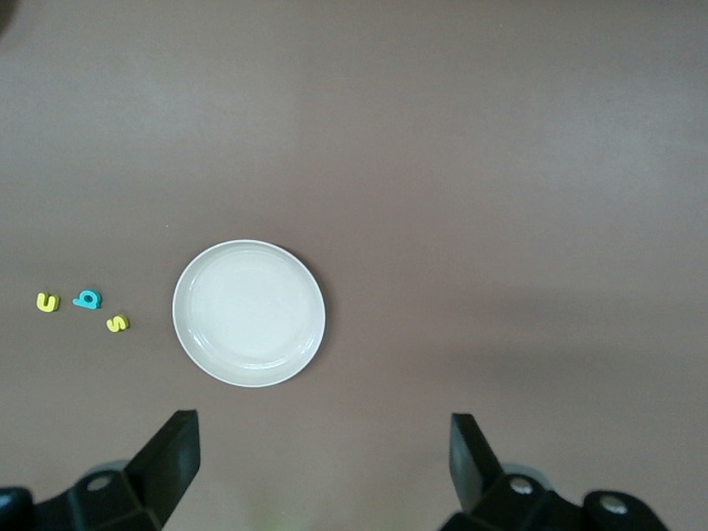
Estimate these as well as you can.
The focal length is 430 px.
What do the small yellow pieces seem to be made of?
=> They look like they are made of plastic or foam.
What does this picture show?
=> A round white plate and three small colourful letter-shaped pieces lie on a plain greyish-brown surface, with two dark gripper fingers at the bottom edge.
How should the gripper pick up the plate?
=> Grip it gently by the rim.
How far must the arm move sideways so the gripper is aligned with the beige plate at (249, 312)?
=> left: 13.0 cm
